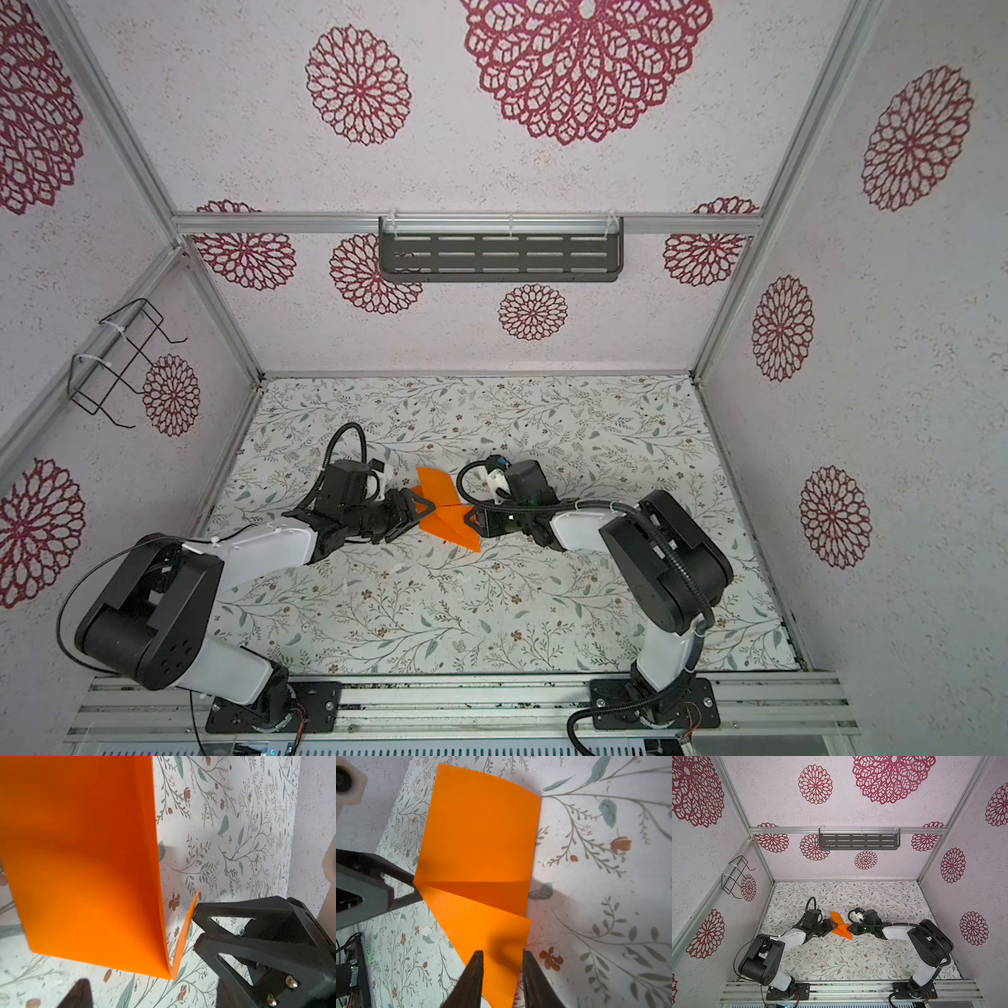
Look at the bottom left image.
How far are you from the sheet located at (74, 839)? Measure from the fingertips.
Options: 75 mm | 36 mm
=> 75 mm
